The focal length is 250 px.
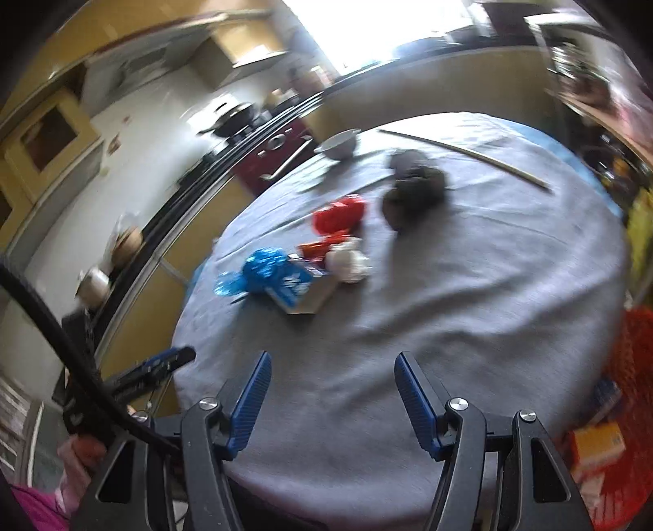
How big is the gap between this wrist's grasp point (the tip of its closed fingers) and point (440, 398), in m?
0.064

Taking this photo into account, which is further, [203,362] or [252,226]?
[252,226]

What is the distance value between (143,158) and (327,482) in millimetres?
1504

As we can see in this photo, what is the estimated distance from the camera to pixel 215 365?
0.333 metres

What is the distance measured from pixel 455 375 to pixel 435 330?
0.045 metres

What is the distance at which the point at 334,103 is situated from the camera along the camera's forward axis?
1.290m

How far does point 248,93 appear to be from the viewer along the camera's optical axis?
1.433 meters

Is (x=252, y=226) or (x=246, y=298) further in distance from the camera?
(x=252, y=226)

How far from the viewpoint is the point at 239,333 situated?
0.348 metres

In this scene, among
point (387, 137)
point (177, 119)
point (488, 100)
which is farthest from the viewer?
point (177, 119)

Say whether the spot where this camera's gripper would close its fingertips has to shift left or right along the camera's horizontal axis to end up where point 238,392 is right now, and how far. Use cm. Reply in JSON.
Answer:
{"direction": "left", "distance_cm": 3.6}

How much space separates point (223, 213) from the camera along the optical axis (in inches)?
31.05

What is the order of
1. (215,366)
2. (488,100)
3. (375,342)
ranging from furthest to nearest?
(488,100)
(215,366)
(375,342)

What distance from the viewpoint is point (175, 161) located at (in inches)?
42.69

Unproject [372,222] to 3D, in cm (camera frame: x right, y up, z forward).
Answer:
(5.9, 9.3, 34.7)

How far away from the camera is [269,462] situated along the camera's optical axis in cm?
19.7

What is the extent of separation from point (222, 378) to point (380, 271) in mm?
251

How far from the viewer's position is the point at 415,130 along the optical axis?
0.501 meters

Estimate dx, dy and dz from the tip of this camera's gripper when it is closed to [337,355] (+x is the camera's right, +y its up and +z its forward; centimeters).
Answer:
(0.6, -3.0, 11.2)

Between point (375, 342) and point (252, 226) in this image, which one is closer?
point (375, 342)

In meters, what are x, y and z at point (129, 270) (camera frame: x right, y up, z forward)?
(-0.561, 0.050, 0.537)

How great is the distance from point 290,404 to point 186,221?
27.39 inches

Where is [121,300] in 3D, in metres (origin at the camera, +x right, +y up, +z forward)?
(-0.576, -0.034, 0.514)

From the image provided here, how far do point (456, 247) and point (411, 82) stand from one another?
4.558ft

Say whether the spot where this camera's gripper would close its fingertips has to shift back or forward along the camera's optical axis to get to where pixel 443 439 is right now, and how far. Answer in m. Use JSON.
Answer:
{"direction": "back", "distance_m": 0.066}

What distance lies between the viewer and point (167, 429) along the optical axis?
0.064m

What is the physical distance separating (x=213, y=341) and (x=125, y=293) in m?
0.412
